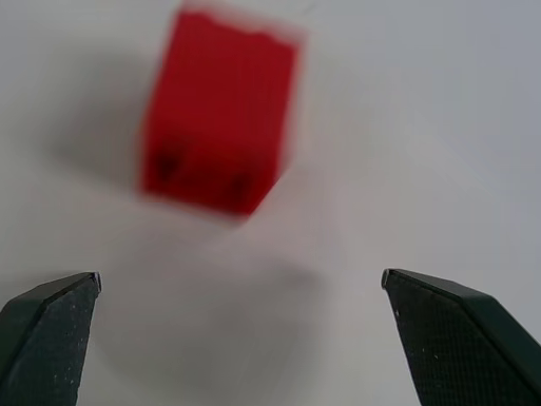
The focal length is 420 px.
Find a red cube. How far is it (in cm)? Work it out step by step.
Pixel: (220, 112)
Opposite edges: (152, 93), (289, 133)
Apparent size = √((289 − 152)² + (133 − 93)²) = 143 px
Real size ≈ 3.4 cm
Distance = focal length × real size ÷ apparent size = 420 × 3.4 ÷ 143 = 10.0 cm
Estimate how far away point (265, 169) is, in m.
0.101
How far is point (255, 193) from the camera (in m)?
0.113
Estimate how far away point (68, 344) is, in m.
0.081
